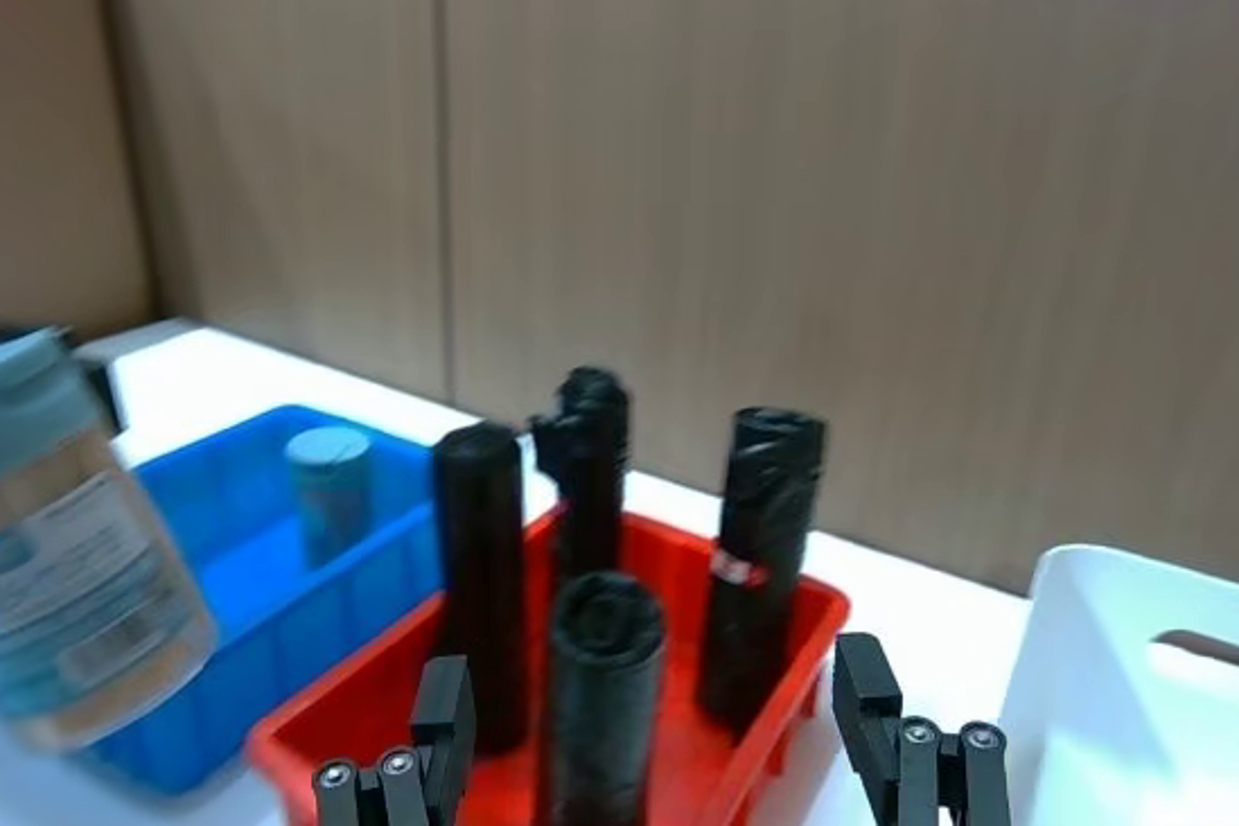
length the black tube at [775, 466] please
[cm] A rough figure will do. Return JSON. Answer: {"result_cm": 17}
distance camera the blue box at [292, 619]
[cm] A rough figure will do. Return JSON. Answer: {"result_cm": 43}
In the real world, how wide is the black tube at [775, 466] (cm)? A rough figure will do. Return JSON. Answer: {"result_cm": 4}
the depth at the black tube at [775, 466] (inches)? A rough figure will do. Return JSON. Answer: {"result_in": 16}
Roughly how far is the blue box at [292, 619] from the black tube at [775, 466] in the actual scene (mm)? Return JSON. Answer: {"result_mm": 245}
